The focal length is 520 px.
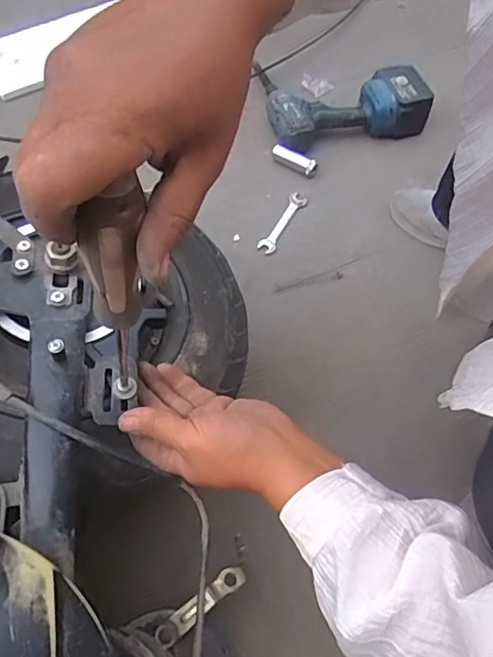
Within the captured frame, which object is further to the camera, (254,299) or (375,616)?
(254,299)

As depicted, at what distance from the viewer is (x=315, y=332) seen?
717 mm

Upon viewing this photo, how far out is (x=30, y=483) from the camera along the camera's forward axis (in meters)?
0.341

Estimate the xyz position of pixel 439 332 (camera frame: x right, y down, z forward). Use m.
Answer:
(0.266, 0.006, 0.715)

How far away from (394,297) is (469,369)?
402 mm

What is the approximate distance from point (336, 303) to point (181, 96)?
0.571 meters

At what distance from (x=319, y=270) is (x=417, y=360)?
197 mm

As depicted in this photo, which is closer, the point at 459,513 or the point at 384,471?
the point at 459,513

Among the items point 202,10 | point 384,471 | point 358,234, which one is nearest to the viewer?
point 202,10

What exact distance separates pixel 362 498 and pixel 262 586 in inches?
11.04

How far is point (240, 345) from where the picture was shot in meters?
0.500

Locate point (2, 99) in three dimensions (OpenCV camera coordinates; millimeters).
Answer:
(-457, -429, 969)

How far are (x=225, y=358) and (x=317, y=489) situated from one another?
175 mm

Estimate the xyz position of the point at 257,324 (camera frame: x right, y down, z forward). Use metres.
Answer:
(0.016, -0.006, 0.715)

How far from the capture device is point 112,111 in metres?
0.187

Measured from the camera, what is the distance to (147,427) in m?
0.375

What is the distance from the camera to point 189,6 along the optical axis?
0.702 feet

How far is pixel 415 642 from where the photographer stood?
0.294 meters

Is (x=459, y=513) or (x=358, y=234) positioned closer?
(x=459, y=513)

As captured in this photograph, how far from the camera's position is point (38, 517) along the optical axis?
1.089ft

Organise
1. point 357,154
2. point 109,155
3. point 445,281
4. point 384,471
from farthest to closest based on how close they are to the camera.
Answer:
1. point 357,154
2. point 384,471
3. point 445,281
4. point 109,155

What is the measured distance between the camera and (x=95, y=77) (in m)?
0.190

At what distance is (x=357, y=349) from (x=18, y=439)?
0.453 m
